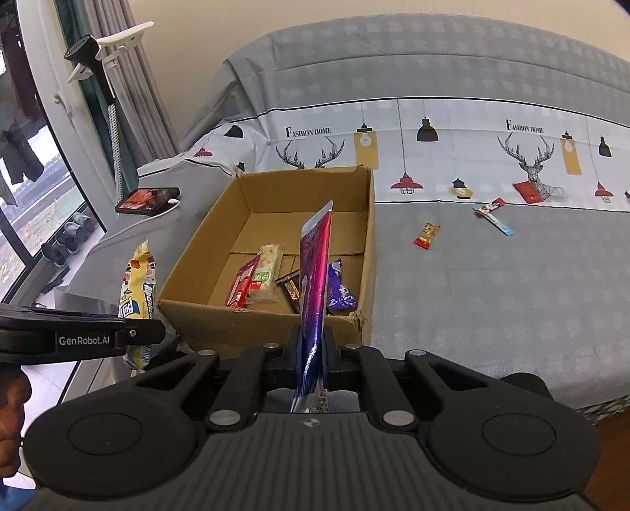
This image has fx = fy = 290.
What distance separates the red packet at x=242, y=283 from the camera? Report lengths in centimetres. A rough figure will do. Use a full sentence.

The red packet at x=242, y=283 appears at a camera distance of 45 cm.

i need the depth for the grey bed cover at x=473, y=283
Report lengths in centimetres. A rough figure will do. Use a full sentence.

The distance between the lens and the grey bed cover at x=473, y=283 is 44 cm.

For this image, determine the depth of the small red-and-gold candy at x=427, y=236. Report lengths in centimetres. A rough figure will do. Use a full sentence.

The camera depth at the small red-and-gold candy at x=427, y=236 is 53 cm.

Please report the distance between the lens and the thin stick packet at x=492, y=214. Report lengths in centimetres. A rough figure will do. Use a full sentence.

The camera is separated from the thin stick packet at x=492, y=214 by 55 cm.

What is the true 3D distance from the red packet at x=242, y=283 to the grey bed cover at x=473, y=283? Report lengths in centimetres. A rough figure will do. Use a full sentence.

The distance from the red packet at x=242, y=283 to the grey bed cover at x=473, y=283 is 38 cm.

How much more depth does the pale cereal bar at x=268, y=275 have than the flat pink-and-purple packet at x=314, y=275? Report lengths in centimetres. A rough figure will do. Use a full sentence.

The difference in camera distance, the pale cereal bar at x=268, y=275 minus the flat pink-and-purple packet at x=314, y=275, is 32 cm.

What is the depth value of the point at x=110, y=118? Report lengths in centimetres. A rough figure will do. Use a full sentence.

The distance from the camera to the point at x=110, y=118 is 66 cm.

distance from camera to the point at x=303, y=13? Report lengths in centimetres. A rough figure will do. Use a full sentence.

In this image, the depth of the point at x=303, y=13 is roughly 67 cm.

